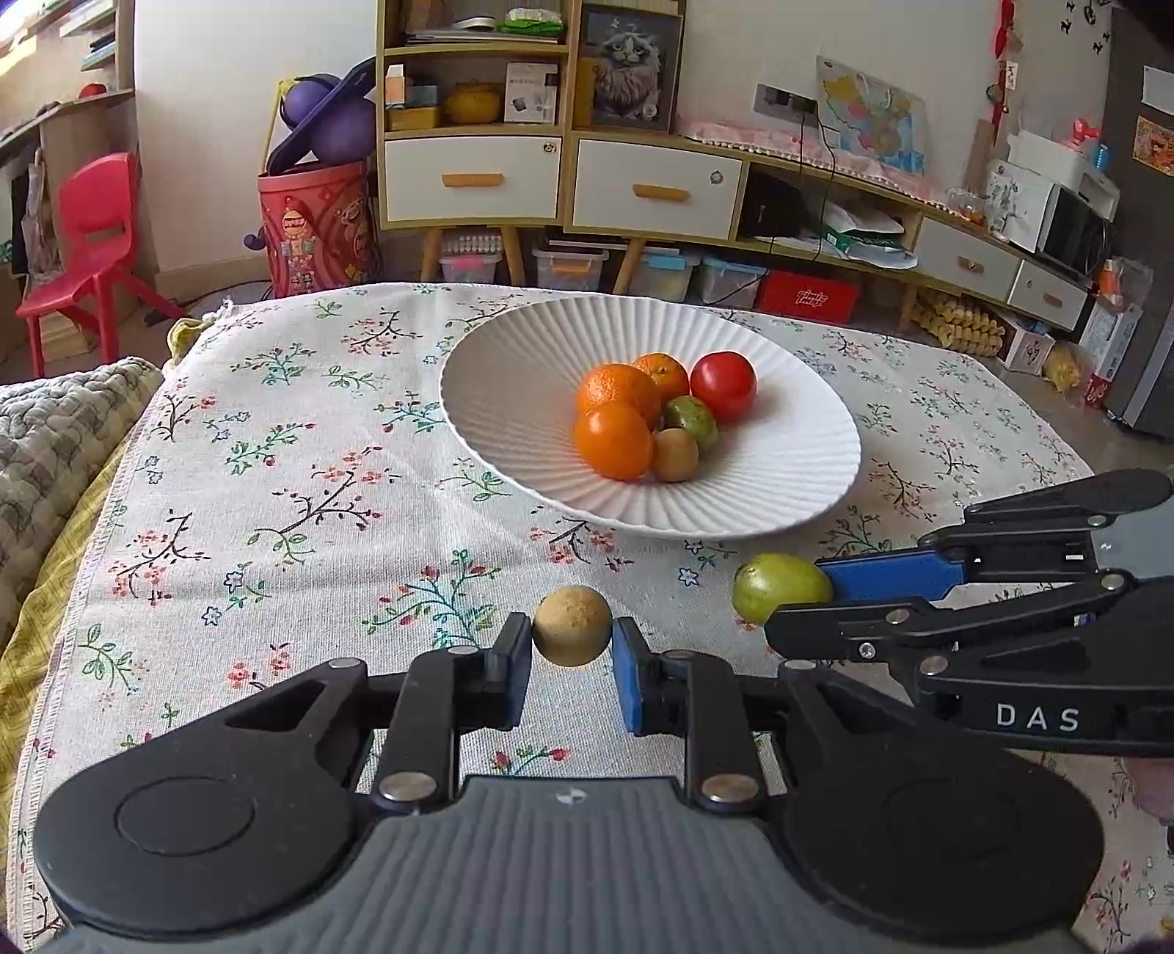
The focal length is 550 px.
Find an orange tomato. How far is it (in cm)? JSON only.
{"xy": [613, 439], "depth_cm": 23.4}
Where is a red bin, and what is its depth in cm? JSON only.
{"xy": [315, 216], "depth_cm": 95.4}
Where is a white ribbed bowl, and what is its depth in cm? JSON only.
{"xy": [780, 465], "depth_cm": 25.3}
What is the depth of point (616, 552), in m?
0.232
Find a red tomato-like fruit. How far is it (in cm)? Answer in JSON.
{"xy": [723, 379], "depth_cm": 27.6}
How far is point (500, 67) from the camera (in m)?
0.927
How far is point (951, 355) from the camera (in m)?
0.490
